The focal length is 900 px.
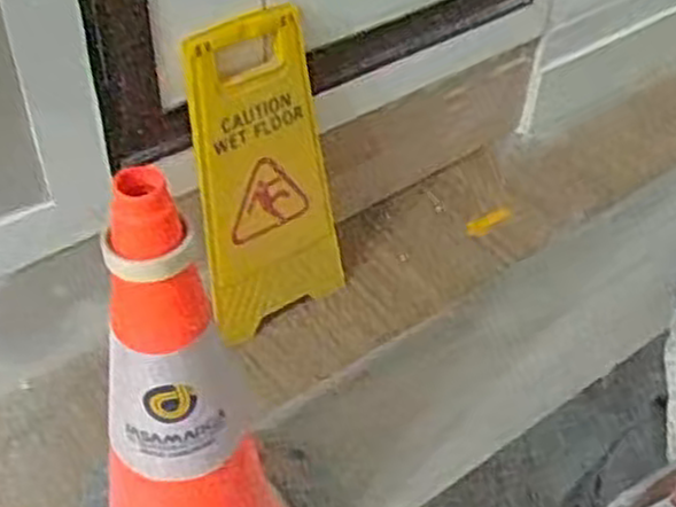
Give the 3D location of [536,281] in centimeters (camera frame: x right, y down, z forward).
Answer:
(43.7, 6.2, 198.4)

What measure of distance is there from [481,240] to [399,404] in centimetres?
57.9

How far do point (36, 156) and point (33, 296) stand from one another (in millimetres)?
294

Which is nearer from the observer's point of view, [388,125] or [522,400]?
[522,400]

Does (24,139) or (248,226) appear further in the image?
(248,226)

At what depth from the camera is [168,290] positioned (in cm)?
90.1

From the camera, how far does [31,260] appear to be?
1564 millimetres

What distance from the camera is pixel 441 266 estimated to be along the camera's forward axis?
6.619 feet

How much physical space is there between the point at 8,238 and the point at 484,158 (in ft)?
3.999

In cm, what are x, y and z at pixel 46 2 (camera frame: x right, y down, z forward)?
(-40.2, -34.6, 124.7)

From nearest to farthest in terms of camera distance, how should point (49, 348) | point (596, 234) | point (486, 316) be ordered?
point (49, 348), point (486, 316), point (596, 234)

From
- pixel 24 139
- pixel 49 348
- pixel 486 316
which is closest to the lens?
pixel 24 139

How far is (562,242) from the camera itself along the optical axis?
206.2 centimetres

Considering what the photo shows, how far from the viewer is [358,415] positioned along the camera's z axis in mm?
1651

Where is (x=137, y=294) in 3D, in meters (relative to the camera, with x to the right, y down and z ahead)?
(-0.199, 0.040, 0.895)

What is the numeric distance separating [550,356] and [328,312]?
0.477m

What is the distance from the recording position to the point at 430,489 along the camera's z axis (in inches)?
62.01

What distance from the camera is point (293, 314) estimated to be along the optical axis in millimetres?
1912

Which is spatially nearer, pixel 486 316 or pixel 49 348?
pixel 49 348

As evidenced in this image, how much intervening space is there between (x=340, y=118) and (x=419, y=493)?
2.485 feet

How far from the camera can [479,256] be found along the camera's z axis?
206.3cm

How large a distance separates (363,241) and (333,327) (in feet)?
0.704

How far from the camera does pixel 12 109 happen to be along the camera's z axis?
1.354 metres
